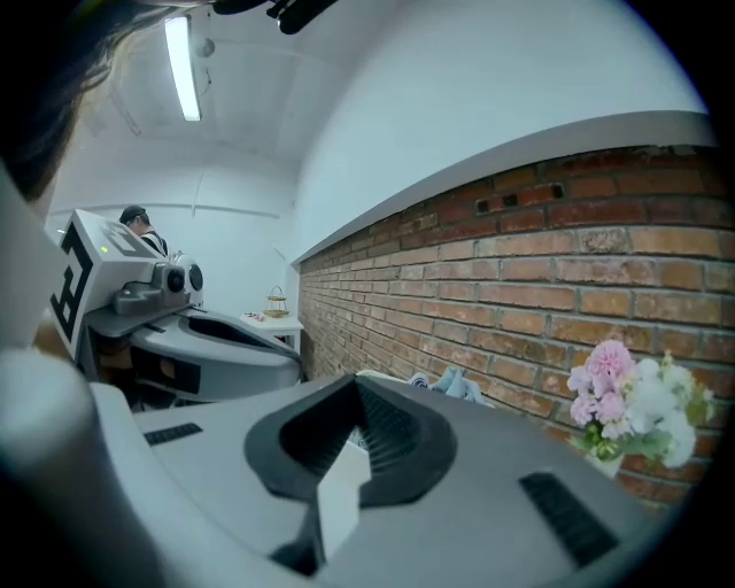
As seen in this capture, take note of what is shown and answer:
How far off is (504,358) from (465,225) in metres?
0.37

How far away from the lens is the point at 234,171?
5.959 feet

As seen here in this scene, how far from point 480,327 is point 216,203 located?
2911 mm

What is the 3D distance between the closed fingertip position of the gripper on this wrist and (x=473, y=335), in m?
0.43

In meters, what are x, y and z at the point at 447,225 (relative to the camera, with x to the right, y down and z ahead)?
(0.270, -0.210, 0.489)

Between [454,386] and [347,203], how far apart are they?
31.96 inches

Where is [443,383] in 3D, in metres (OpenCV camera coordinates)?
(0.183, 0.199, 0.335)

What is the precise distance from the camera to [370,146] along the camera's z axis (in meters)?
0.61

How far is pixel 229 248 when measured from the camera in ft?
6.24

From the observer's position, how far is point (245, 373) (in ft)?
0.28

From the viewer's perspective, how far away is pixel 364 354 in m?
0.85

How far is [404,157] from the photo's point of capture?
44.1cm

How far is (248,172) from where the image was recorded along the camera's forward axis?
192.1 cm

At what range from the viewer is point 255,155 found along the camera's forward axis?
6.331 ft

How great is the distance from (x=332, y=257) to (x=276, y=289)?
53.41 inches

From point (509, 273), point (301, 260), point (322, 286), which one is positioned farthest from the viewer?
point (301, 260)

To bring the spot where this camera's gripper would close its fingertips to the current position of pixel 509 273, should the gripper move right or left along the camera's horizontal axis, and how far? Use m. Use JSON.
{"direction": "right", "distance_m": 0.360}

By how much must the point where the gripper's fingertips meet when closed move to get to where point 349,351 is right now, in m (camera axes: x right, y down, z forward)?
(-0.059, 0.296, 0.881)

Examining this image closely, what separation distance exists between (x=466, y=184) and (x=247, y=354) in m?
0.62

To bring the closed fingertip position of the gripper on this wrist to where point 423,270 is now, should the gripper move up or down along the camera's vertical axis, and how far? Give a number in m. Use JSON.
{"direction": "up", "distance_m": 0.130}

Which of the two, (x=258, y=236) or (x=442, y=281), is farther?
(x=258, y=236)

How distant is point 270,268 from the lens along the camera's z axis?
2.20m

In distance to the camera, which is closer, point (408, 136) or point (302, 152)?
point (408, 136)

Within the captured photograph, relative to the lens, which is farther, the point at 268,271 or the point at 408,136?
the point at 268,271

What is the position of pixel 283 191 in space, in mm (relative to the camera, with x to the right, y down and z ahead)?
(-1142, -1496, 2211)

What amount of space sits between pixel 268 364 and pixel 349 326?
926mm

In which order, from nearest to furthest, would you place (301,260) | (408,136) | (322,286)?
(408,136) → (322,286) → (301,260)
